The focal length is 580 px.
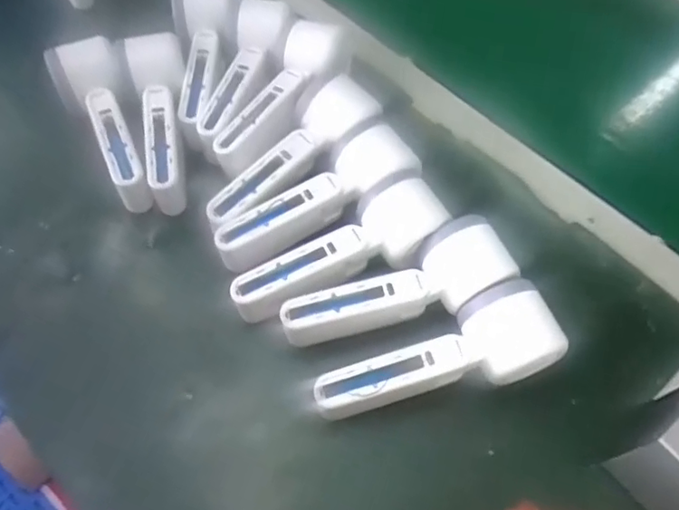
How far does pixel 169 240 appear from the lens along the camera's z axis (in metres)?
0.449

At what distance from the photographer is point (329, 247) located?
0.400 m

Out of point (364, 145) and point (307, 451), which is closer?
point (307, 451)

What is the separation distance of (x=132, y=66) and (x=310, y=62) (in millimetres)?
145

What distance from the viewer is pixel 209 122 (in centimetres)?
44.6

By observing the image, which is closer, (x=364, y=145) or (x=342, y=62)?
(x=364, y=145)

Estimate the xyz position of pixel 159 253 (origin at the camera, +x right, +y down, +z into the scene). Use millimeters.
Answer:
(-139, -1, 445)

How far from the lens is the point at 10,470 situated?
94.6cm

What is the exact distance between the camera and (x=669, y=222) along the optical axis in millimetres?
752

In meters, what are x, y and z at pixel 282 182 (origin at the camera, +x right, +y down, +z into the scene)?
(-0.043, -0.055, 0.436)

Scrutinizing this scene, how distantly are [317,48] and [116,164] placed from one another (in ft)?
0.620

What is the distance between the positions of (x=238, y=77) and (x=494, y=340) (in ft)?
0.950

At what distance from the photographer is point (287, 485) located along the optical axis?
0.378m

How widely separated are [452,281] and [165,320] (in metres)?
0.217

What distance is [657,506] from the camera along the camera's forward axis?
35.8cm

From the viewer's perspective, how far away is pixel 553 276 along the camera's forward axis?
42.1 centimetres

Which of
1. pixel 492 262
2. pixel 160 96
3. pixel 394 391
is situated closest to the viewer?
pixel 394 391

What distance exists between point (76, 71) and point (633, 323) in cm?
46.5

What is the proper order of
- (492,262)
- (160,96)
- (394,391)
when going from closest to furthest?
(394,391) < (492,262) < (160,96)

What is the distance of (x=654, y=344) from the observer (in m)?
0.417

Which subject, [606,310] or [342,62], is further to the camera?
[342,62]

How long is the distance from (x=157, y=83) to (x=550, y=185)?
0.337 metres

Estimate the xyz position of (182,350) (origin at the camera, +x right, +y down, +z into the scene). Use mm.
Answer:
(-115, 69, 420)
